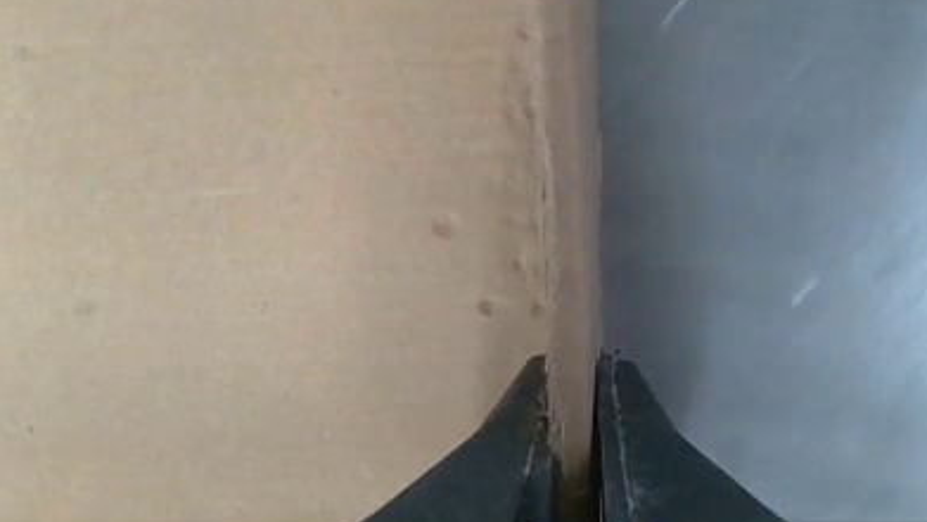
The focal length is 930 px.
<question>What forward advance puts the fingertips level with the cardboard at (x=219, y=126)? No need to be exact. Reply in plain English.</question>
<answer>Looking down the gripper's axis, the fingertips are behind the cardboard by 35 mm.</answer>
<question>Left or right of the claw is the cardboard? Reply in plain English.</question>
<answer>The side of the gripper that the cardboard is on is the left.</answer>
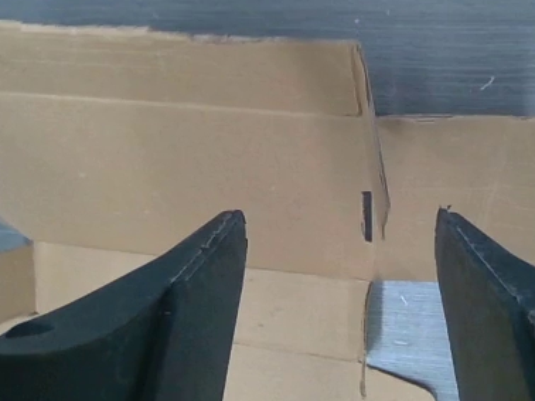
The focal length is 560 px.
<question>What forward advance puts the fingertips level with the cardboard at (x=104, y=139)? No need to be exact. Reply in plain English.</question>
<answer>Looking down the gripper's axis, the fingertips are behind the cardboard at (x=104, y=139) by 100 mm.</answer>
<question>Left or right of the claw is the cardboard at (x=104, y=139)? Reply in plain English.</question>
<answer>The side of the gripper that the cardboard at (x=104, y=139) is on is the left.</answer>
